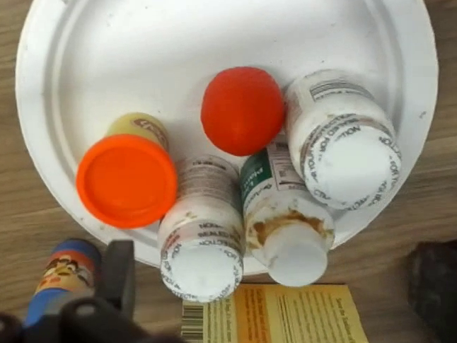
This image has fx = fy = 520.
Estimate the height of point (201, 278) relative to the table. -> Approximately 84 mm
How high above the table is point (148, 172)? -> Approximately 54 mm
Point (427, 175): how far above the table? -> Approximately 0 mm
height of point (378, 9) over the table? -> Approximately 16 mm
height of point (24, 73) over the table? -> Approximately 19 mm
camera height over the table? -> Approximately 280 mm
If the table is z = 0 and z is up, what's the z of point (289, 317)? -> Approximately 34 mm
